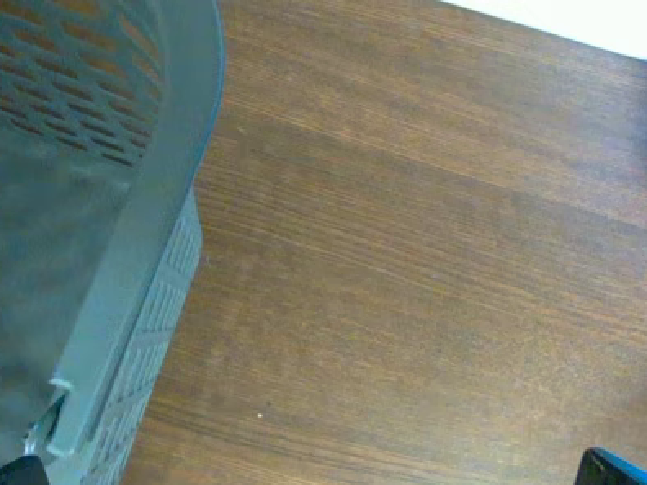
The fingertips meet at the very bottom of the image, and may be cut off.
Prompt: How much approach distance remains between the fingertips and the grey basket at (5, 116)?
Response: 34.2 centimeters

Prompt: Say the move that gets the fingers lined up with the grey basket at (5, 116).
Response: left: 23.4 centimeters, up: 1.9 centimeters

